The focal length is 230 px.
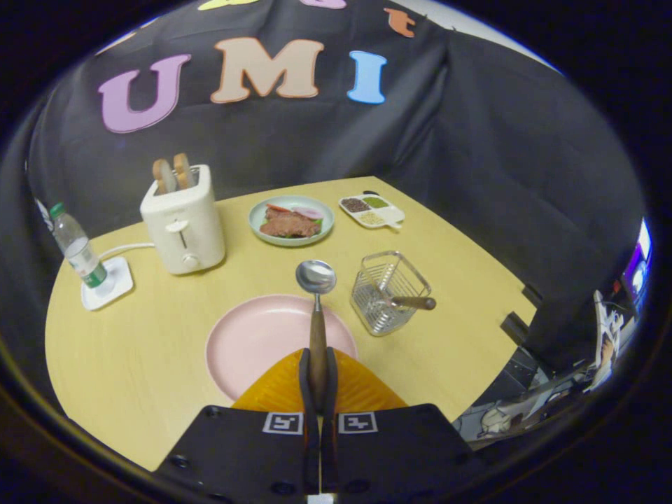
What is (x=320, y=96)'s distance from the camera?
60.5 cm

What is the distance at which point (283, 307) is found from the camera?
341mm

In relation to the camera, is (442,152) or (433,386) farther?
(442,152)

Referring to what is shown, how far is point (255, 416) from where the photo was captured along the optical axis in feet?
0.189

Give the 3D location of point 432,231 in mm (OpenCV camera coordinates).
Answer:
(285, -72, 635)

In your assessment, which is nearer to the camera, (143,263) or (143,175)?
(143,263)

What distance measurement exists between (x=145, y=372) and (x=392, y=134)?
1.126m

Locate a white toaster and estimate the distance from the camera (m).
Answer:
[183,220], 0.301 m

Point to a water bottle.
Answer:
(76, 253)

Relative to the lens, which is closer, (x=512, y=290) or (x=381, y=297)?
(x=381, y=297)

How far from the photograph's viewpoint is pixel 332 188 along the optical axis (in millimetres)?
761

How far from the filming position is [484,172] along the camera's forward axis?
77.5cm

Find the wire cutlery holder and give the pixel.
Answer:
(389, 290)

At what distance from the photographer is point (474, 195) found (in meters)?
0.856

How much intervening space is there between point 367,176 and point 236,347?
887 millimetres

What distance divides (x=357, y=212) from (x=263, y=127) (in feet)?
1.449

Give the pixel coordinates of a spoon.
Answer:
[316, 294]

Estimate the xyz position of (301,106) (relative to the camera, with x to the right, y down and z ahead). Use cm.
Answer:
(-10.2, -55.9, 60.7)

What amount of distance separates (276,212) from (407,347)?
437mm

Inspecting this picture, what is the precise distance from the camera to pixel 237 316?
1.002ft

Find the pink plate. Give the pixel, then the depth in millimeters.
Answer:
(249,343), 287 millimeters

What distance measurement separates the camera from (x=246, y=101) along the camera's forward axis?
511 millimetres
